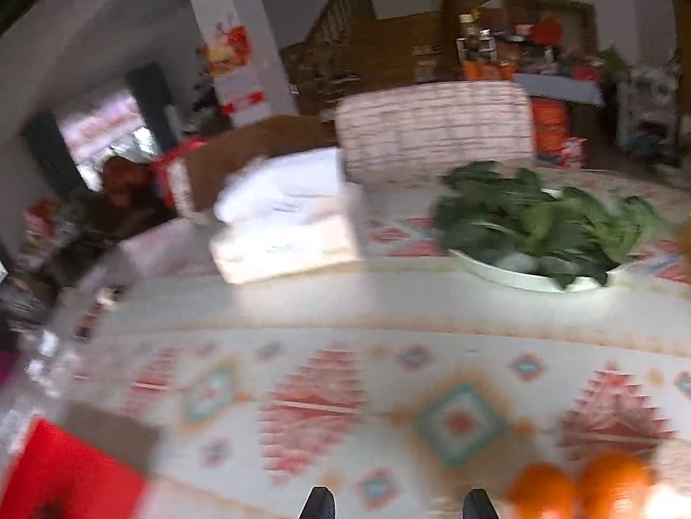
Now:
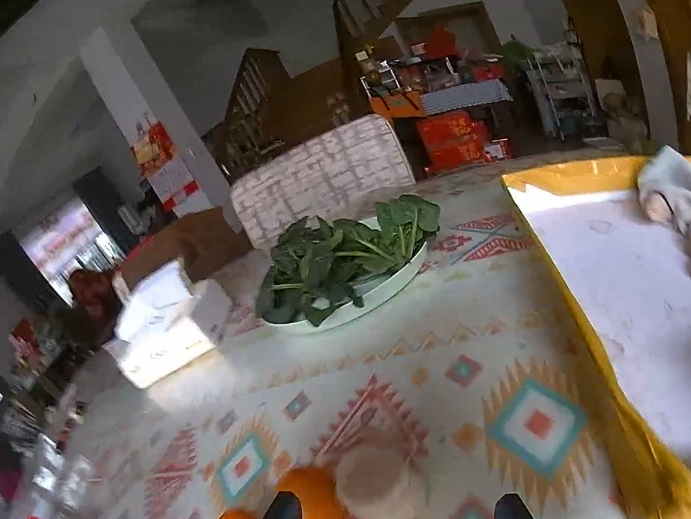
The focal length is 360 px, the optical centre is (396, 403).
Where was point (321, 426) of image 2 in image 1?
[565, 399]
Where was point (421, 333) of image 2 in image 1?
[644, 334]
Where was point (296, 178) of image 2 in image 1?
[415, 115]
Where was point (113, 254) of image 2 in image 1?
[150, 150]
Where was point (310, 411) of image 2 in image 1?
[546, 378]
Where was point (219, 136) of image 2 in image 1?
[295, 55]
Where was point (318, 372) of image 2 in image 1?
[543, 336]
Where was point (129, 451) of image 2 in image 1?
[215, 359]
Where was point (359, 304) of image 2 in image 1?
[600, 285]
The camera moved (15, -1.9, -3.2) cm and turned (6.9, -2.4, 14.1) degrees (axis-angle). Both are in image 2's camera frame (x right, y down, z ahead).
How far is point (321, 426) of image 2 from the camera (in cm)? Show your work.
Same point in image 1: (565, 399)
Lens distortion: too large to triangulate
Depth by eye ≈ 21.6 cm
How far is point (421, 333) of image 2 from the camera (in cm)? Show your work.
Same point in image 1: (644, 334)
Lens distortion: too large to triangulate
Depth by eye ≈ 23.4 cm
